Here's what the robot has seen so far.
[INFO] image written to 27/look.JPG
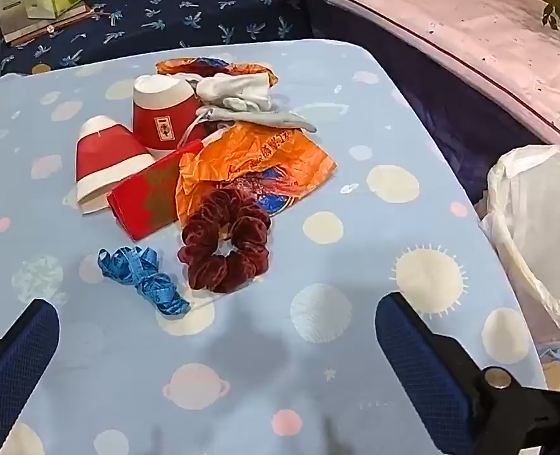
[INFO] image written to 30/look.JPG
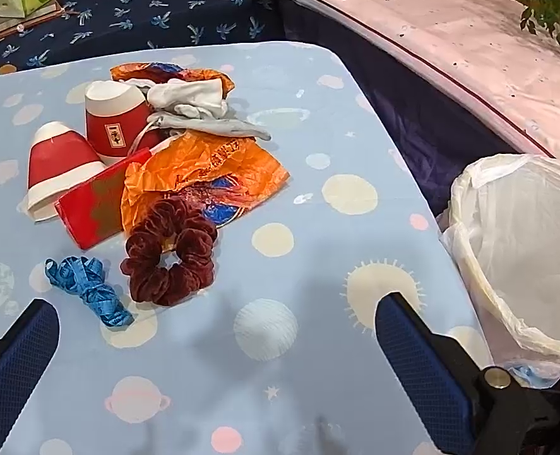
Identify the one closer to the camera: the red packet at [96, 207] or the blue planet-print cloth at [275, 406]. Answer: blue planet-print cloth
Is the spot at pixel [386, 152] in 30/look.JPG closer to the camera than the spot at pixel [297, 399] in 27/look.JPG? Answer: No
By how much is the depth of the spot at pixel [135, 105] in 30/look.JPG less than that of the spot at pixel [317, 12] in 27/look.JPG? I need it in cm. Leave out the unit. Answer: 52.7
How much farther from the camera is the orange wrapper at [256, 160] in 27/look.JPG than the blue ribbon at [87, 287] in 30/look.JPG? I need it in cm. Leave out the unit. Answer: 7.1
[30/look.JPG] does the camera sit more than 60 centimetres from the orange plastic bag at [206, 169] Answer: No
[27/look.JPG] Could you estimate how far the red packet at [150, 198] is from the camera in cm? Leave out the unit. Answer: 31.0
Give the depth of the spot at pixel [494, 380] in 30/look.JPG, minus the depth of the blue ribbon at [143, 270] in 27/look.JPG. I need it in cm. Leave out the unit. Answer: -21.1
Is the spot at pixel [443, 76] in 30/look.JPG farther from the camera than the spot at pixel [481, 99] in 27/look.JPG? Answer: No
